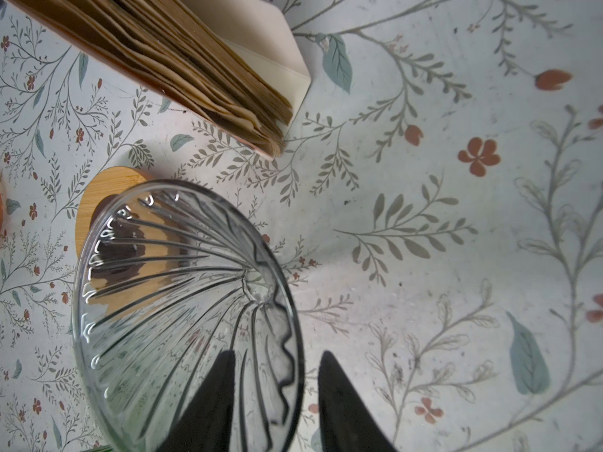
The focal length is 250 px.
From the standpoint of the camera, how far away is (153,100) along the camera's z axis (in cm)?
19.4

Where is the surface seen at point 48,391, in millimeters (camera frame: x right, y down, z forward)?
(-271, 167, 248)

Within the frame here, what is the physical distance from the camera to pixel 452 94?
0.135 metres

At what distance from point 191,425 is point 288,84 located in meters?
0.163

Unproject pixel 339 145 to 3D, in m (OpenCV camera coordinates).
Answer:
(0.021, -0.045, 0.152)

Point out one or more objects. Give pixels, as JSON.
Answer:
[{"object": "clear ribbed glass dripper", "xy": [178, 305]}]

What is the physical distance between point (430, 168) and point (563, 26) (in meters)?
0.074

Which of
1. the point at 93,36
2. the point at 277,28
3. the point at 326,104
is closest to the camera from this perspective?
the point at 93,36

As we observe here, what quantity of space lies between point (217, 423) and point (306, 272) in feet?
0.339

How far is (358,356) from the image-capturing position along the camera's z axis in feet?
0.501

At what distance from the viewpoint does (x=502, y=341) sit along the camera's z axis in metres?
0.133

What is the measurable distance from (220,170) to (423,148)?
0.420 ft

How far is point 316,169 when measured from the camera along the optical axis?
0.157 m

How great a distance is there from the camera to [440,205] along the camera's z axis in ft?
0.455

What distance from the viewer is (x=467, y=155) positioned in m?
0.134

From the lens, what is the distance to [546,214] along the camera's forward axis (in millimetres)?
127

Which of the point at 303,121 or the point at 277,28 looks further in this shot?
the point at 303,121

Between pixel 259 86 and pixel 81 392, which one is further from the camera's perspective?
pixel 81 392
